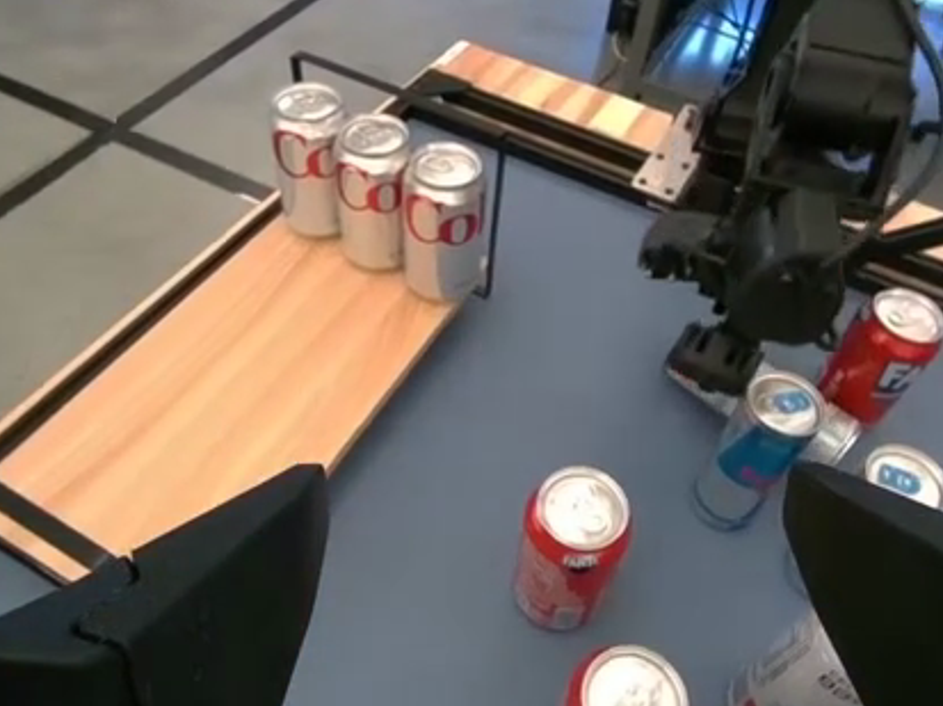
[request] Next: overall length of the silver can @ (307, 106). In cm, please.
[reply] 12.7 centimeters
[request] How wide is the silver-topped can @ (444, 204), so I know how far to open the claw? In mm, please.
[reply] 64 millimeters
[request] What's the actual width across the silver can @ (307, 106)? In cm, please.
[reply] 5.0 centimeters
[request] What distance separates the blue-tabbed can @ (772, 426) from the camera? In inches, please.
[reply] 18.9 inches
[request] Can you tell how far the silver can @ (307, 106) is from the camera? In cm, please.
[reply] 60.1 centimeters
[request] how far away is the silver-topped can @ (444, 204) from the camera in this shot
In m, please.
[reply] 0.567 meters
